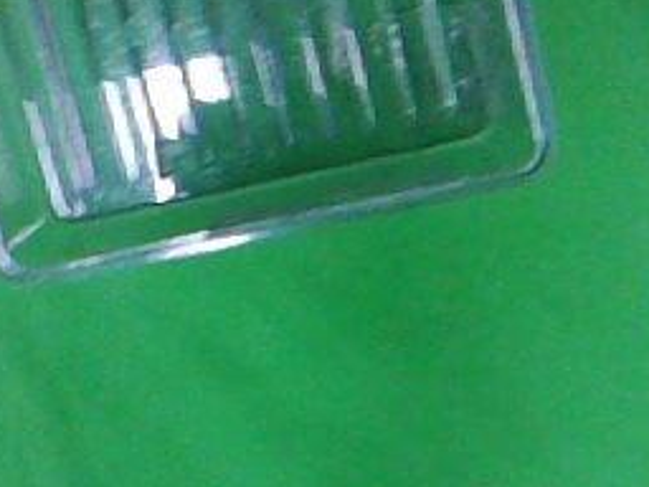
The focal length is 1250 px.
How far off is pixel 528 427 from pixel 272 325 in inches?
2.93

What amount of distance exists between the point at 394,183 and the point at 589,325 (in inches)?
2.55

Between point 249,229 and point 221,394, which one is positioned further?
point 221,394

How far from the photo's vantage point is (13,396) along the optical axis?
33.7 centimetres

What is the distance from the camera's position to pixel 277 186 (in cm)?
32.7

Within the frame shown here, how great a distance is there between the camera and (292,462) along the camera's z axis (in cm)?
34.1

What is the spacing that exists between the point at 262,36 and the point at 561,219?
9.2cm

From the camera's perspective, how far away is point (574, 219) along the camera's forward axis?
330 mm

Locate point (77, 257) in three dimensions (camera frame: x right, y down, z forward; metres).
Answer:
(-0.065, 0.004, 0.329)

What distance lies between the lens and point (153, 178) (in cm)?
32.7

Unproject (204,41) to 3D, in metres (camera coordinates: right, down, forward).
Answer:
(-0.031, -0.052, 0.320)

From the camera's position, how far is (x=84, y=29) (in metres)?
0.319

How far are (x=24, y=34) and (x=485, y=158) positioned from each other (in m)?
0.123

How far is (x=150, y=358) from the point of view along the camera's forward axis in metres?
0.335

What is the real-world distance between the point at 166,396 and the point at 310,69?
0.096m

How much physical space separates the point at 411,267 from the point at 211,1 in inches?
3.42

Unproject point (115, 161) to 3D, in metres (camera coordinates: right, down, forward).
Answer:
(-0.055, -0.022, 0.325)

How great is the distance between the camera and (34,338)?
33.4cm

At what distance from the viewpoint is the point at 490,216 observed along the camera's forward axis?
32.9 cm
